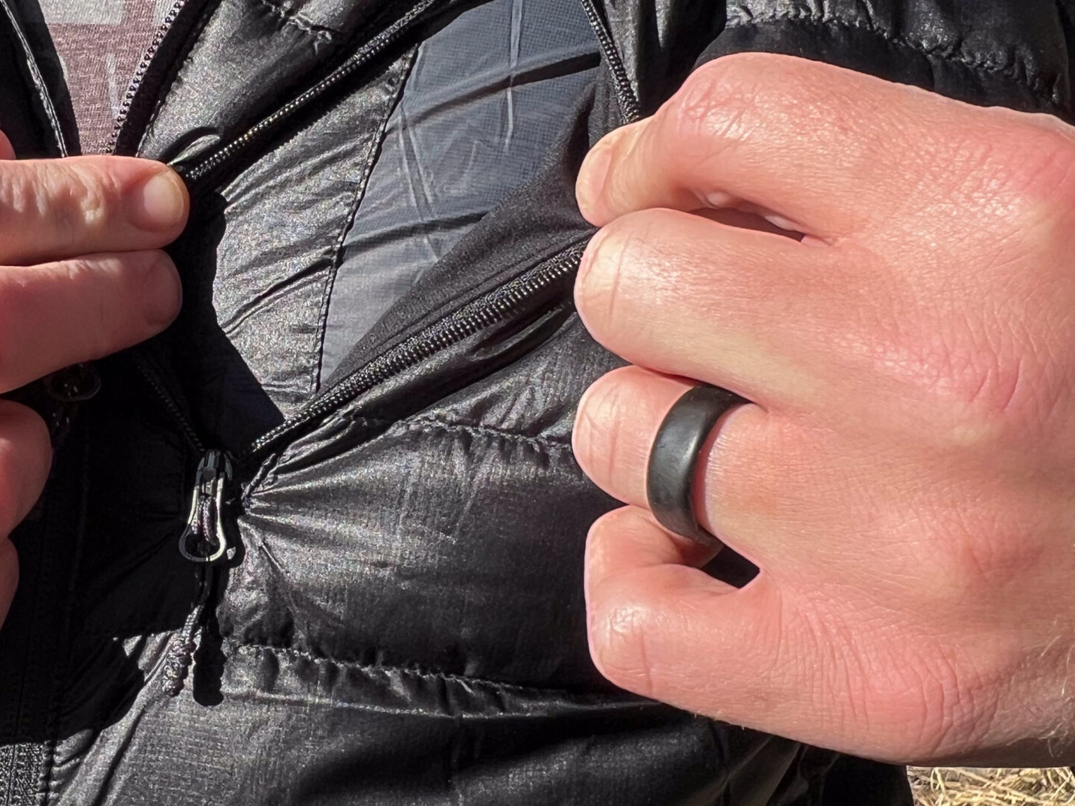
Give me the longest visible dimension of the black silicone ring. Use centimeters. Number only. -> 2
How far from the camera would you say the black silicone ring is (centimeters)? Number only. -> 24
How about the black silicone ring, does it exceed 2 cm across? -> no
